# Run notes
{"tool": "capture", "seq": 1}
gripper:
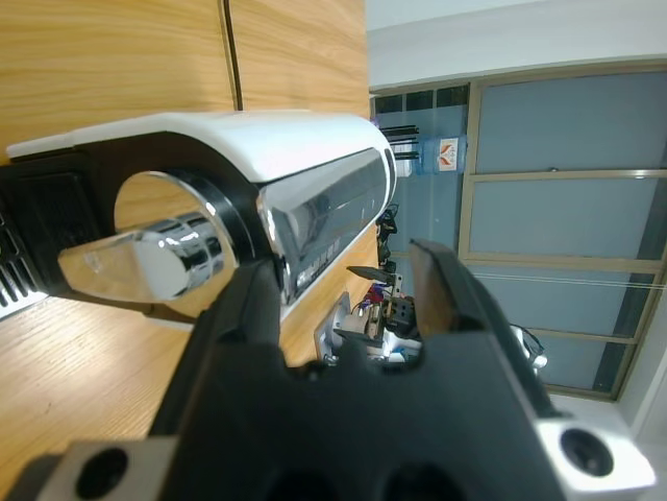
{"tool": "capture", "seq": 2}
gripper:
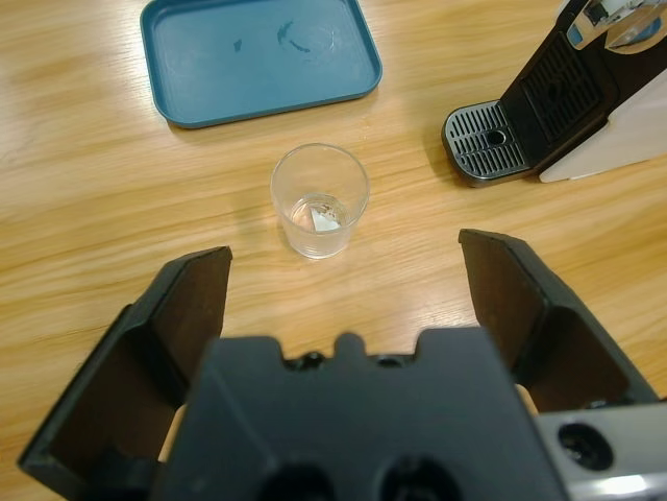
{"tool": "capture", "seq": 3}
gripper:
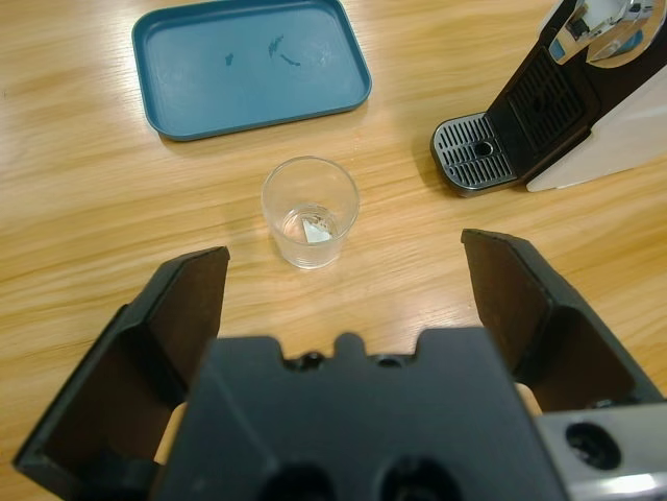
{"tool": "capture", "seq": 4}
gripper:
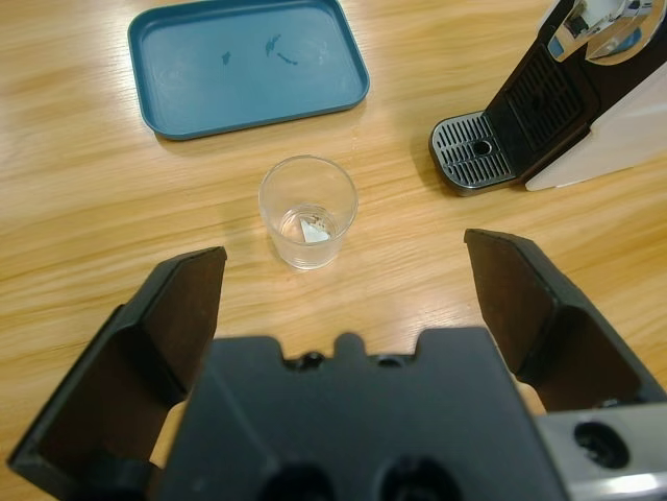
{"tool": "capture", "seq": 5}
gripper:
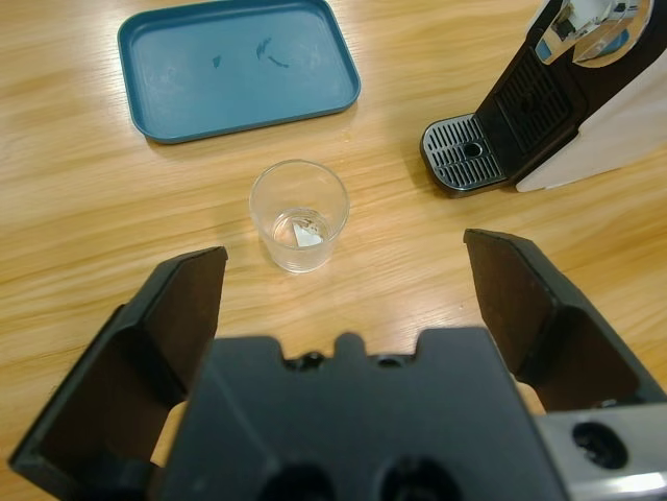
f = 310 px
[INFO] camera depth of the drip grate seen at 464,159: 320 mm
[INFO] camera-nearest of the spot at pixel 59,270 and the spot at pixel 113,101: the spot at pixel 59,270
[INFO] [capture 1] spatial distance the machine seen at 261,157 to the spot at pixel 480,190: 2271 mm
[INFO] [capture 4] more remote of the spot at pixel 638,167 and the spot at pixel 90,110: the spot at pixel 638,167
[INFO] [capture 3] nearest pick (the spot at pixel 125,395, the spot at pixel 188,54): the spot at pixel 125,395
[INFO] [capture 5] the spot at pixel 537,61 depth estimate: 247 mm
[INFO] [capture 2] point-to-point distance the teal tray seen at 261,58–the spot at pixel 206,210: 182 mm
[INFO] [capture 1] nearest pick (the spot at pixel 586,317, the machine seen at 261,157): the machine seen at 261,157
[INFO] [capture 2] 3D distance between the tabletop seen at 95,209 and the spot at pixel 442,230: 334 mm
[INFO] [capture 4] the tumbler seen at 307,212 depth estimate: 309 mm
